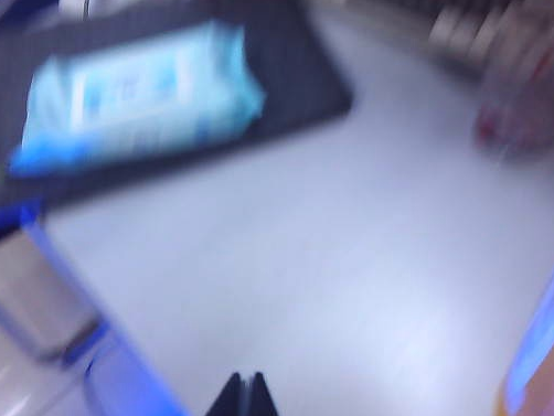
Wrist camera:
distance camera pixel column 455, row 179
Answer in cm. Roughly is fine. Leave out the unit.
45
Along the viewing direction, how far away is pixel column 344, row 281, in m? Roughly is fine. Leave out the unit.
0.40
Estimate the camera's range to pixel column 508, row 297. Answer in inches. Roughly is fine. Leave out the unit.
15
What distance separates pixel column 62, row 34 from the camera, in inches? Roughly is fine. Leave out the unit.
24
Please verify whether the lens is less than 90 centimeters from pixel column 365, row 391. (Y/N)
Y
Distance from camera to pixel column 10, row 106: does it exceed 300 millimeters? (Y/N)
Y
